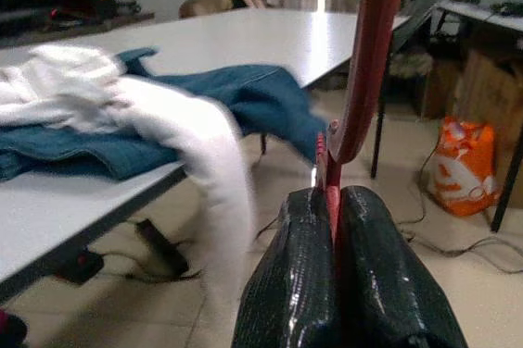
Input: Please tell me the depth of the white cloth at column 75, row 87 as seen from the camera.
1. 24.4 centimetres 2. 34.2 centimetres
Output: 2.
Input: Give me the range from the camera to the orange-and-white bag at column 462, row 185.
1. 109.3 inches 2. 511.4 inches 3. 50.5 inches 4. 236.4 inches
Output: 3.
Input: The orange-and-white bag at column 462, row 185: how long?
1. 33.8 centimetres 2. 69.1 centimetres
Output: 1.
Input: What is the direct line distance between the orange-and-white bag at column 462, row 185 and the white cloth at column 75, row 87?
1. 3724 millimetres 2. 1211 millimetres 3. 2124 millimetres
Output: 2.
